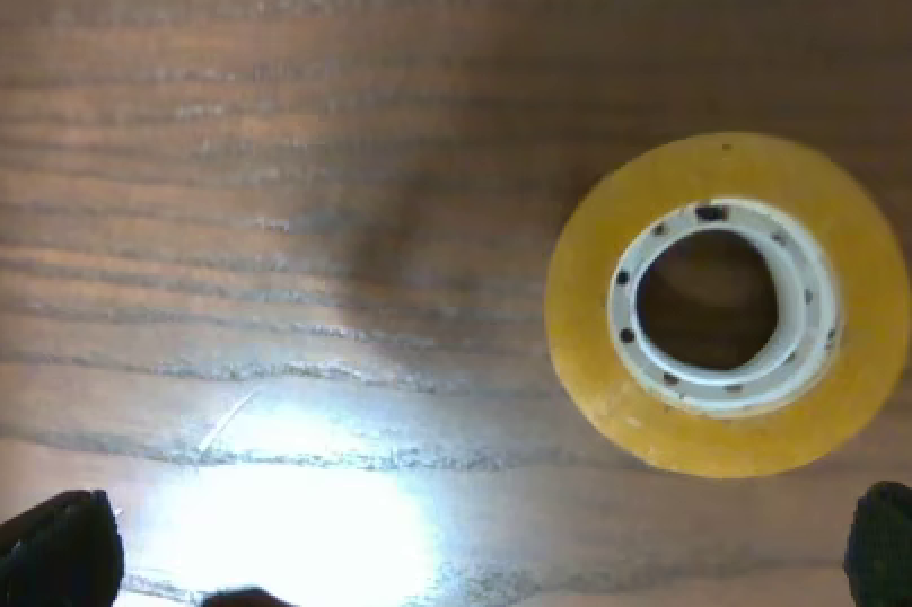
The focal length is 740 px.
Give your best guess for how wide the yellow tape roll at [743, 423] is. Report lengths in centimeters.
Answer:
Approx. 5.6 cm
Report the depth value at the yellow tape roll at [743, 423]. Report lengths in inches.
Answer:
Approx. 4.6 in
